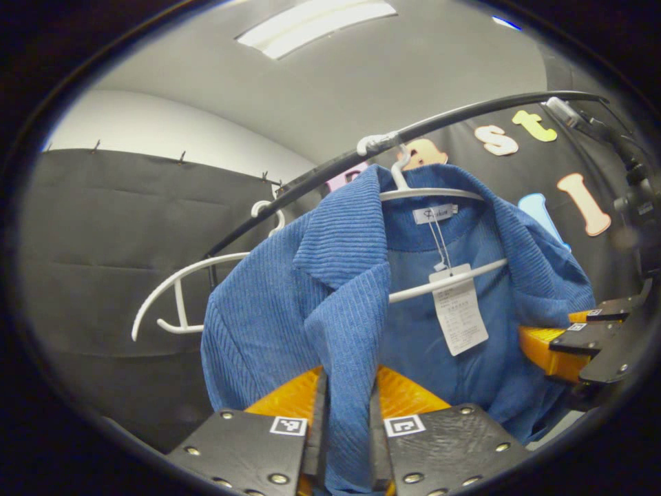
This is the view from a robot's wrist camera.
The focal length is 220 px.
Along the camera's viewing axis, the spot at (502, 158) is 63.7 cm out.
The photo places the blue corduroy jacket located at (290, 303) at a depth of 14.4 cm.
The depth of the spot at (296, 186) exceeds that of the black rail located at (490, 109) by 14.7 cm.
Of the spot at (506, 127) and the spot at (238, 184), the one nearer the lens is the spot at (506, 127).
A string stretched from the black rail located at (490, 109) to the spot at (227, 364) would measure 36.5 cm.
